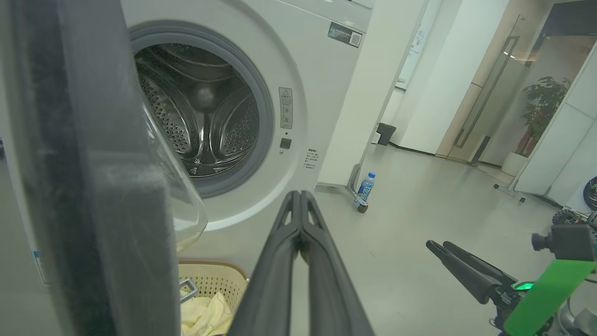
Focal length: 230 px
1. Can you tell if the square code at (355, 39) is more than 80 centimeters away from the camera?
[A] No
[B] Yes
[A]
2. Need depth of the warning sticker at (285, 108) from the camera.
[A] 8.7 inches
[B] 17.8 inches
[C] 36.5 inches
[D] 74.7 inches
[B]
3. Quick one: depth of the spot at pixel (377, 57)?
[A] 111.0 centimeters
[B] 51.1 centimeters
[A]
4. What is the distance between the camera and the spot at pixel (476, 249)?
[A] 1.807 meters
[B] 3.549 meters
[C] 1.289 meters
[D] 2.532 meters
[C]
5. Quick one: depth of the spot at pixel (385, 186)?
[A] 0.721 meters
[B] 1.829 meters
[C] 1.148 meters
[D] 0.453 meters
[B]
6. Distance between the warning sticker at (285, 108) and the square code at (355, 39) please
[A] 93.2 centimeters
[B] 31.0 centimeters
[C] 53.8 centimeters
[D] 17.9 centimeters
[D]
